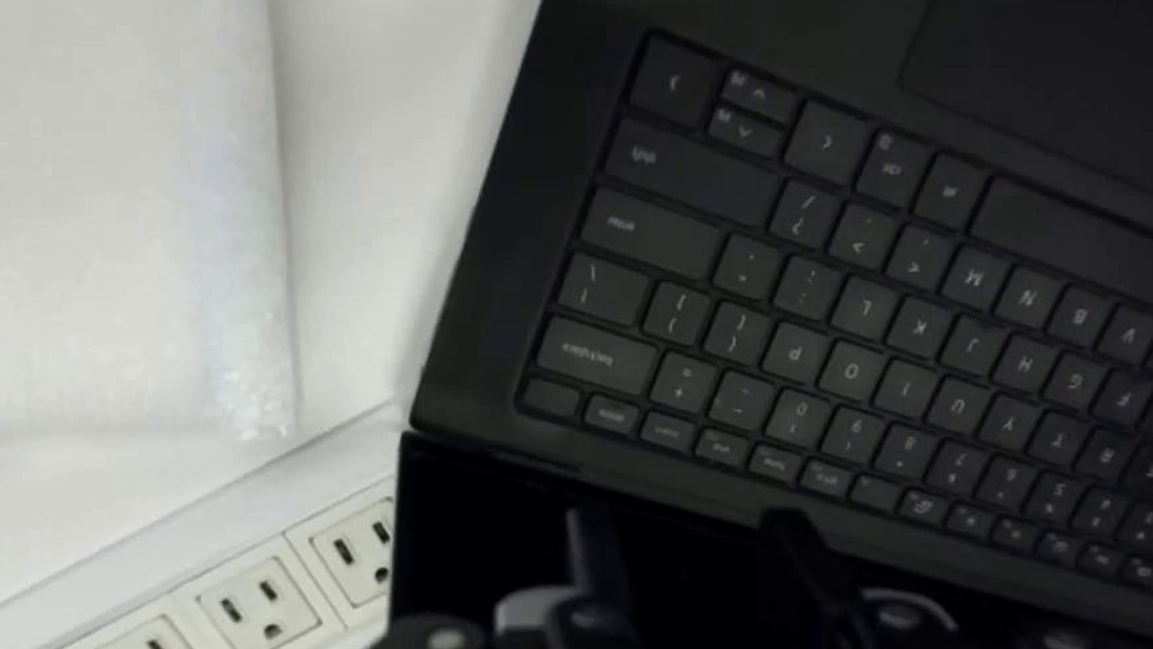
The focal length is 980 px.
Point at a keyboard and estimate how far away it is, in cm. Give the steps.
Pixel: (852, 320)
Endpoints: (907, 523), (1021, 182)
Span in the image = sqrt((1021 - 907)^2 + (523 - 182)^2) = 360 px
True span ≈ 10.5 cm
Distance from the camera = focal length * true span / span in the image = 980 * 10.5 / 360 = 28.6 cm
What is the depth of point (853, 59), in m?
0.257
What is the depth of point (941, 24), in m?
0.257
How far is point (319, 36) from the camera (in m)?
0.242
